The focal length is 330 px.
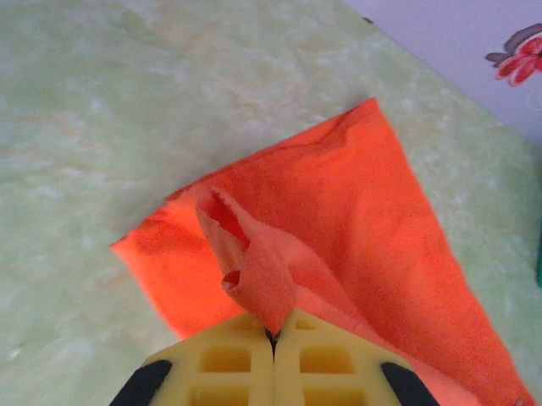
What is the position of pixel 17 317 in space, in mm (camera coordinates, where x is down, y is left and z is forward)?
(92, 203, 264)

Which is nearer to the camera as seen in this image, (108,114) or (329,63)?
(108,114)

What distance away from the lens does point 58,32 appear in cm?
31.8

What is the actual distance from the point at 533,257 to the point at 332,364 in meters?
0.584

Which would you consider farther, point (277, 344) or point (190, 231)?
point (190, 231)

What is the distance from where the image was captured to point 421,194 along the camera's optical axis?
437 mm

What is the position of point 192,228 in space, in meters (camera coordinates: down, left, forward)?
(0.024, 0.072, 0.305)

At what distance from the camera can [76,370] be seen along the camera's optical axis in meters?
0.271

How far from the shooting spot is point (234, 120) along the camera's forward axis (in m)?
0.368

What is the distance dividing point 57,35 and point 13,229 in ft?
0.620

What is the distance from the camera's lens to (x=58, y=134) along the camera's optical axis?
0.301 m

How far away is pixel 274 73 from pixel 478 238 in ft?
1.196

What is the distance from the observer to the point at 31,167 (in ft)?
0.945

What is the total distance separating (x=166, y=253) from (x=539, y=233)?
56.4cm

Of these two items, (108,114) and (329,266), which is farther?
(329,266)

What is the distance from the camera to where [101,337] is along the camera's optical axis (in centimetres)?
28.2

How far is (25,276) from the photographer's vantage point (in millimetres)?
271

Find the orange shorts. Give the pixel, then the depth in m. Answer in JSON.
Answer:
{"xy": [364, 220], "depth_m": 0.401}
